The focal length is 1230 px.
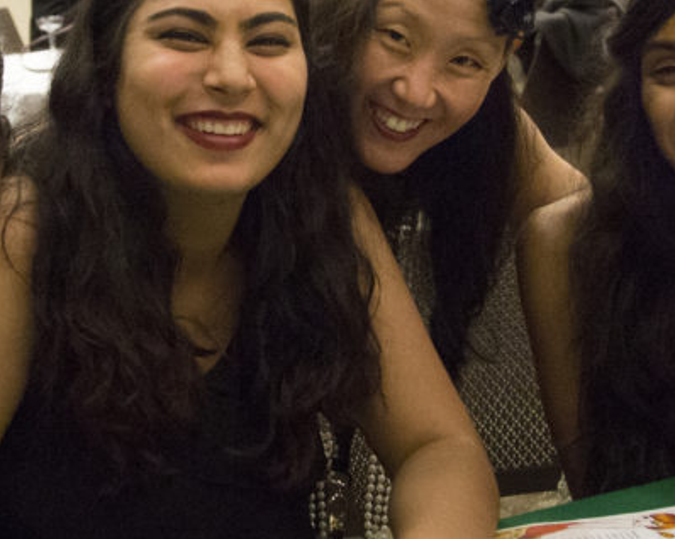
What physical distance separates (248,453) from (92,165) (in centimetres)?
43

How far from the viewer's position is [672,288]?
190 centimetres

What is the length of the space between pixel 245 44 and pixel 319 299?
35cm

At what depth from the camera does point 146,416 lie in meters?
1.49

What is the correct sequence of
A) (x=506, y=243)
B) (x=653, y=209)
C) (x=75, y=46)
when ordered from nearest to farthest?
(x=75, y=46) < (x=653, y=209) < (x=506, y=243)

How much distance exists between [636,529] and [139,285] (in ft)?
2.18

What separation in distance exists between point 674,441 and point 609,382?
5.0 inches

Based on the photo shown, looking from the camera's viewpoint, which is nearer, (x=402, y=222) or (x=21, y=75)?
(x=402, y=222)

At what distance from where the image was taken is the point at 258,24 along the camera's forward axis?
1497 mm

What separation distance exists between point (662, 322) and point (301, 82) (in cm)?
71

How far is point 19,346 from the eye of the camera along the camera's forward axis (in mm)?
1434

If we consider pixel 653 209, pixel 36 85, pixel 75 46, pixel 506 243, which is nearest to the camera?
pixel 75 46

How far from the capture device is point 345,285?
5.38ft

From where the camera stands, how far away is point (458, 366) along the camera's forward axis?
2284 mm

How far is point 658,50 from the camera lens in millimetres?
1826

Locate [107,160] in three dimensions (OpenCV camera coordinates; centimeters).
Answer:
(-29, -14, 155)

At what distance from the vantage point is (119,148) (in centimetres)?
156

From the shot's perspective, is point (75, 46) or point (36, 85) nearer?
point (75, 46)

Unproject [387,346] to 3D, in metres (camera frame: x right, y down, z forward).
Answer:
(0.07, 0.10, 1.67)

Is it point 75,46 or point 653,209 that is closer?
point 75,46

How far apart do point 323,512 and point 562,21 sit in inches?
86.7

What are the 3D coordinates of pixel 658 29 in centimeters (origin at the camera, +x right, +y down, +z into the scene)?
(47, -35, 182)

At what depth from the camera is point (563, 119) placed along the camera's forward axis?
3.81 m
